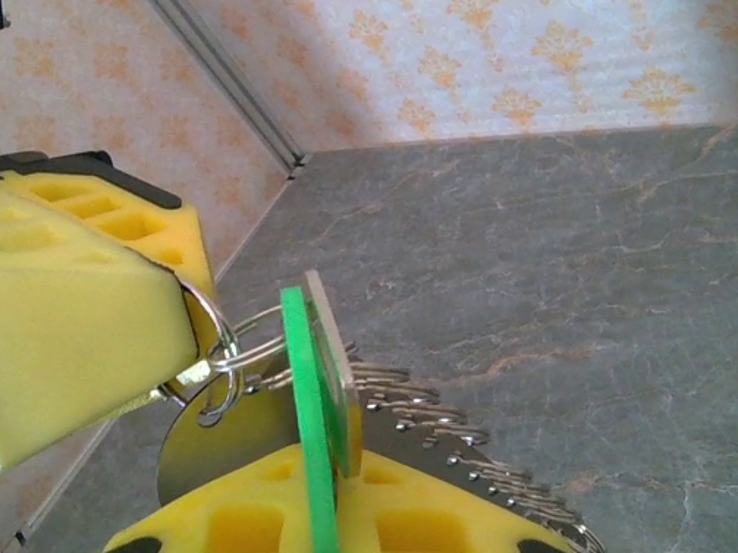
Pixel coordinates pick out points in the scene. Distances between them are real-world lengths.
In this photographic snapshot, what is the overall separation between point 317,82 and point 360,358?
0.406 meters

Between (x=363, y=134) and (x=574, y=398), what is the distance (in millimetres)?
508

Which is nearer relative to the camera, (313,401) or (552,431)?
(313,401)

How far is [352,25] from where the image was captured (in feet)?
2.133

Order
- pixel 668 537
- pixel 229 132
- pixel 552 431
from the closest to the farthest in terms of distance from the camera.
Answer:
pixel 668 537 → pixel 552 431 → pixel 229 132

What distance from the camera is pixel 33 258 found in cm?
8.4

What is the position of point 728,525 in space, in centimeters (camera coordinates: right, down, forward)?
(19.8, 13.7, 32.9)

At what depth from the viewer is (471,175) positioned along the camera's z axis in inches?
25.48

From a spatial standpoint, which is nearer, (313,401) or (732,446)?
(313,401)

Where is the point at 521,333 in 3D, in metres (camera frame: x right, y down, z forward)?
(0.125, 0.047, 0.480)

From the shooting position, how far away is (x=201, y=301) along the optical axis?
87 millimetres

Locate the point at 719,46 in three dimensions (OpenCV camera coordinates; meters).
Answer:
(0.281, -0.185, 0.465)

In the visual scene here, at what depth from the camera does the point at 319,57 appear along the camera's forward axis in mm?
725

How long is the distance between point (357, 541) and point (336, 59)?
71.6 cm

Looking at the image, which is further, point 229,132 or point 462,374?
point 229,132

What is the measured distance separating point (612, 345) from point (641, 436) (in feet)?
0.241

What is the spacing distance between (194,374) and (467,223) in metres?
0.525

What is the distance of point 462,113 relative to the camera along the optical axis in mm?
673

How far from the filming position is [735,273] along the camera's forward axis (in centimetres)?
41.8

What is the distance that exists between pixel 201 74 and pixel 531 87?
480 millimetres

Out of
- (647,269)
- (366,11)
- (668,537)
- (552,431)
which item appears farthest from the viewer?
(366,11)

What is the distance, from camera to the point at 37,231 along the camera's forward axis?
0.307ft

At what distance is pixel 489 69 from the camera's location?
0.601m
